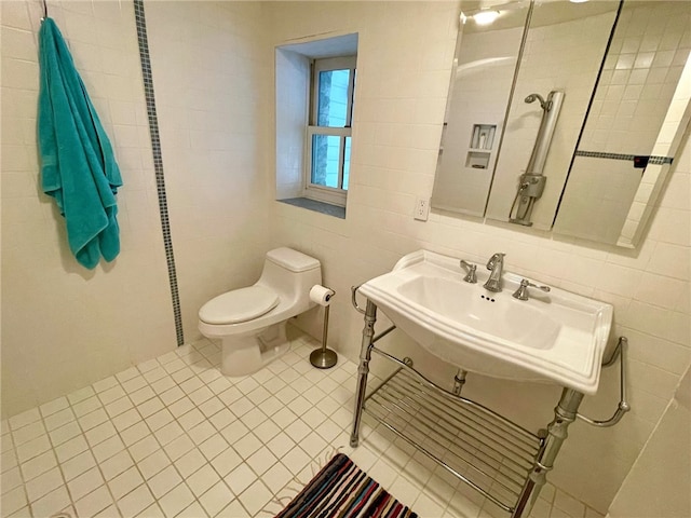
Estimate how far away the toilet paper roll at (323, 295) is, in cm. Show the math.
Endpoints: (310, 290), (331, 300)
Physical size ≈ 13.2 cm
Size in pixels = √((331 - 310)² + (300 - 290)²) = 23 px
Focal length ≈ 310 px
Distance = focal length · physical size / size in pixels = 310 · 13.2 / 23 = 177.9 cm
